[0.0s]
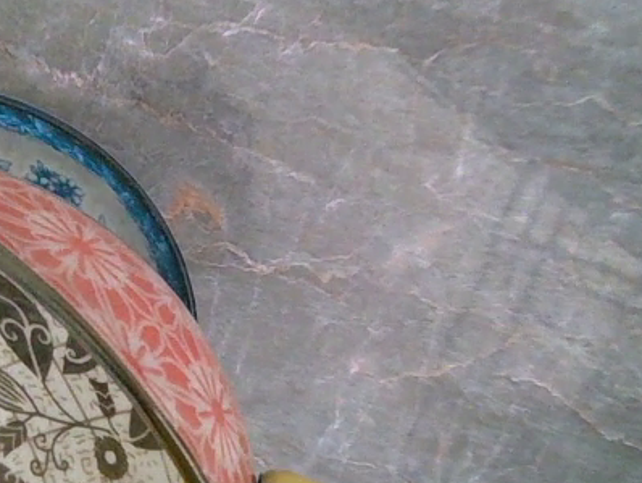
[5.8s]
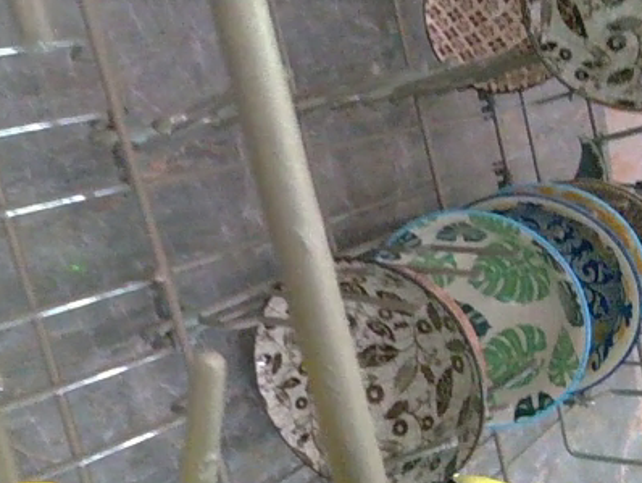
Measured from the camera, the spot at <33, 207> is 27.1 cm away.
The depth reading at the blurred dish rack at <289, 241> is 5.3 cm.
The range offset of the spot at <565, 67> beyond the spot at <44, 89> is 5.2 cm.
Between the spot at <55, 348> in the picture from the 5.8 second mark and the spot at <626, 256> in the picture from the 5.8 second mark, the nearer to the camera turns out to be the spot at <55, 348> in the picture from the 5.8 second mark.
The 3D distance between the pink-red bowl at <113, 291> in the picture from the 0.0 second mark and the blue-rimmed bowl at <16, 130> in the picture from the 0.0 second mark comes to 8.4 cm.
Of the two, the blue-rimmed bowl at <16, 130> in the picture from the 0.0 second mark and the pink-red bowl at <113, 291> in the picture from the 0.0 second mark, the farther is the blue-rimmed bowl.
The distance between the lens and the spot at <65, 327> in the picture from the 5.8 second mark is 27.4 cm.
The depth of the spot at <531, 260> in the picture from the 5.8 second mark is 36.0 cm.
